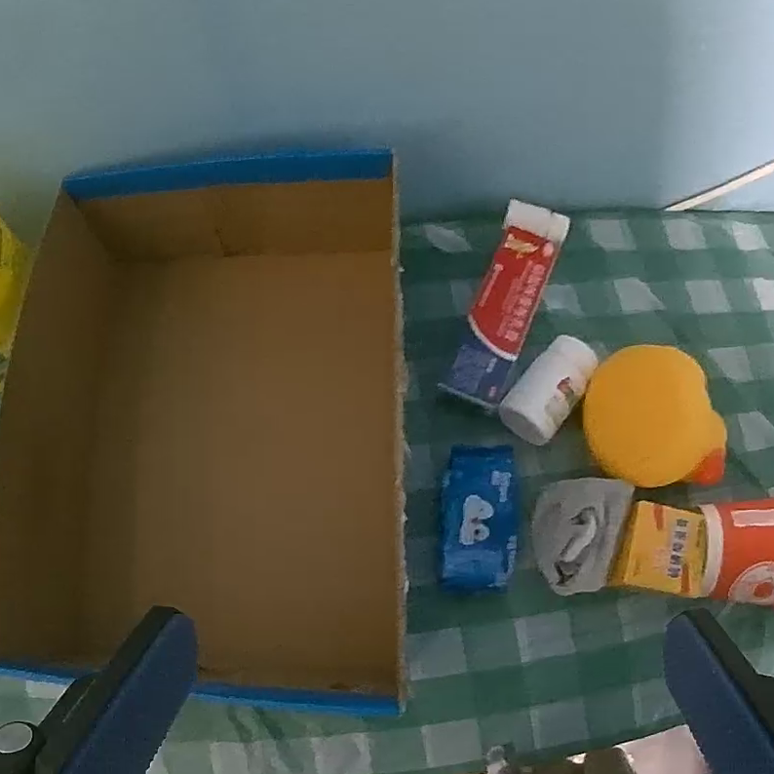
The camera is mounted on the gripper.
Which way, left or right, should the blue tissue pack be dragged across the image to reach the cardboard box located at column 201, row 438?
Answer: Left.
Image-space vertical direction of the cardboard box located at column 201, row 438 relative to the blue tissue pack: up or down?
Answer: Up.
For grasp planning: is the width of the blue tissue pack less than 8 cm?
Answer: Yes.
